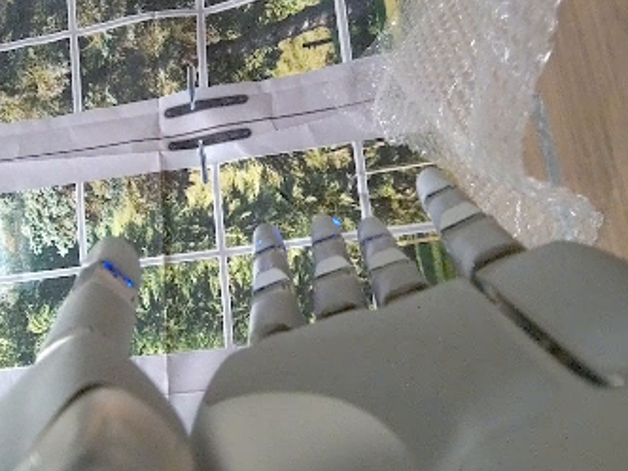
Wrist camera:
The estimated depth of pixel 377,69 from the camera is 533 mm.
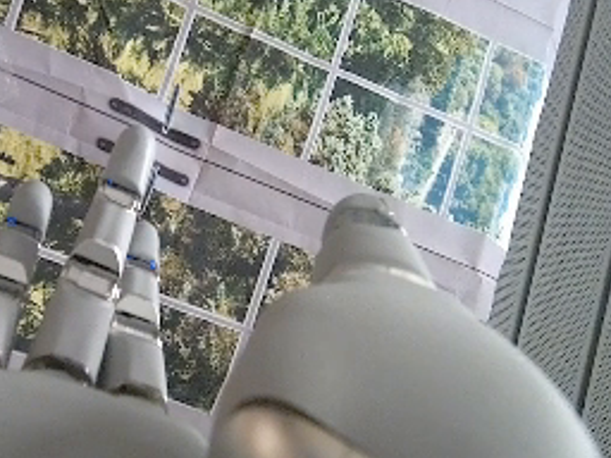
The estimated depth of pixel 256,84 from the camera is 683 mm.
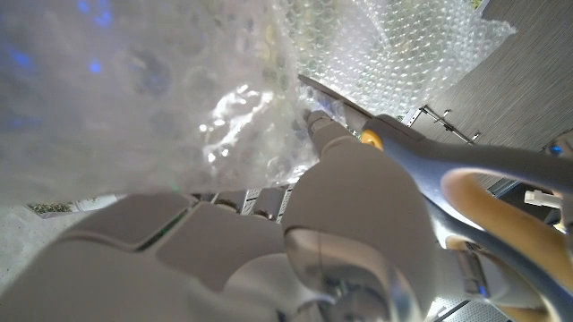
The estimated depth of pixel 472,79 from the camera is 1524 mm.
